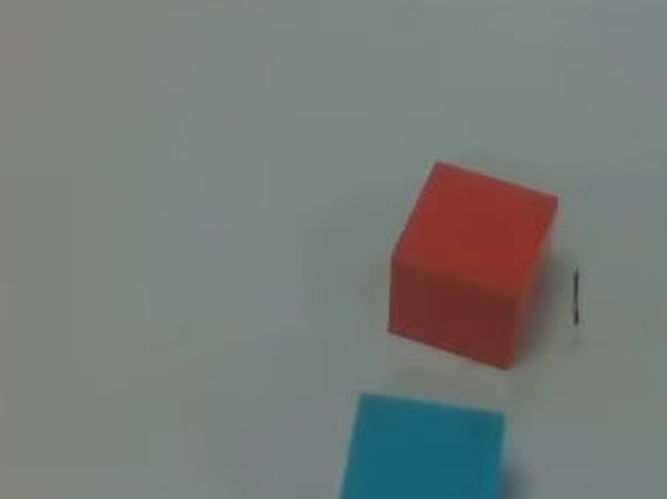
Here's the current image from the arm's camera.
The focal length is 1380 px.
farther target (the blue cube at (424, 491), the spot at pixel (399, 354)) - the spot at pixel (399, 354)
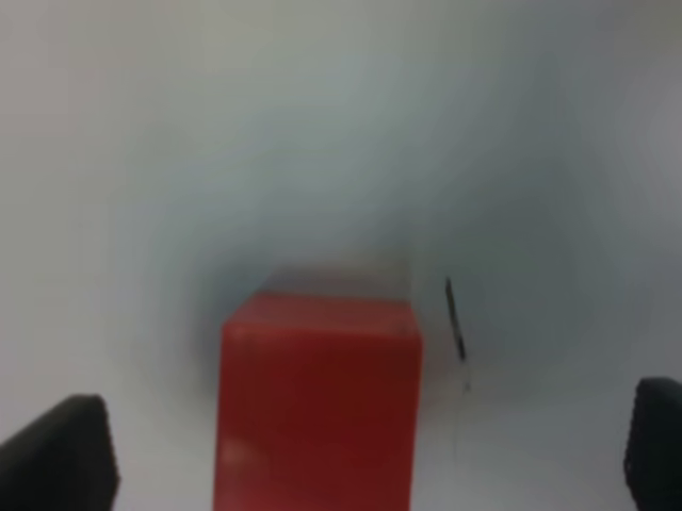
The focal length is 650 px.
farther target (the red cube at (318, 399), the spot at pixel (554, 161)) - the spot at pixel (554, 161)
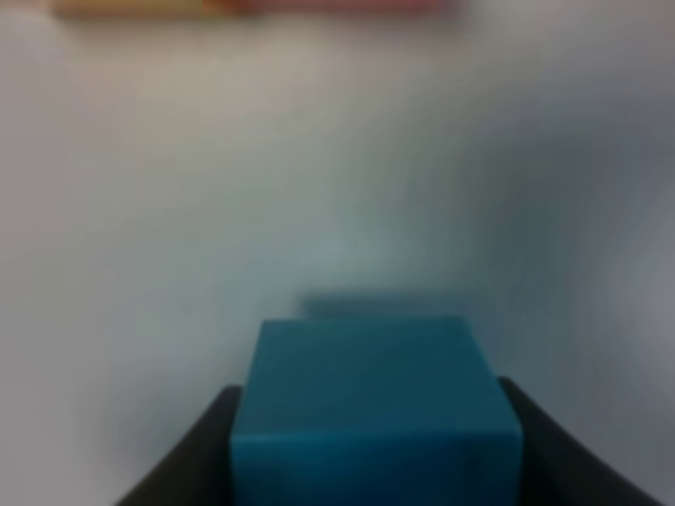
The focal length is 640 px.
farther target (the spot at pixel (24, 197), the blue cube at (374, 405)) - the spot at pixel (24, 197)
